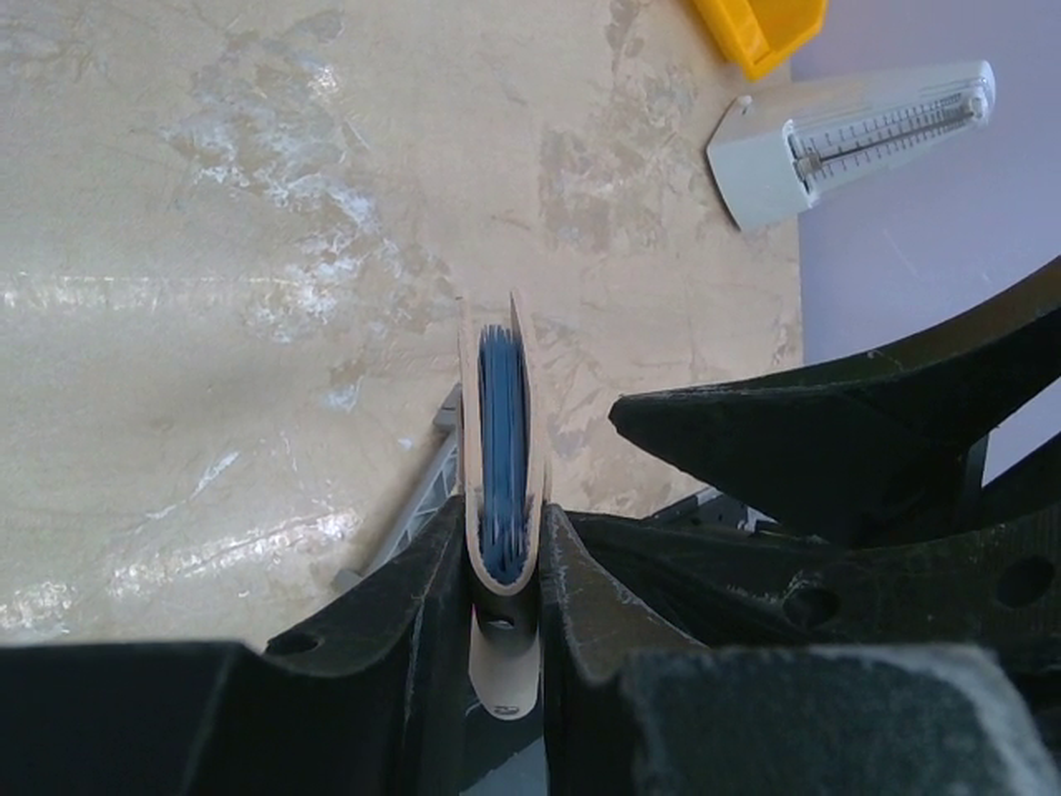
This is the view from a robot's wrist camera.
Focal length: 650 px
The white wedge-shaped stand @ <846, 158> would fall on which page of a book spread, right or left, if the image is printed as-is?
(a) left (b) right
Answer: b
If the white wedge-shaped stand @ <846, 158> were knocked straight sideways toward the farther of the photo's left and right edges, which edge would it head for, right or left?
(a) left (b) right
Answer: a
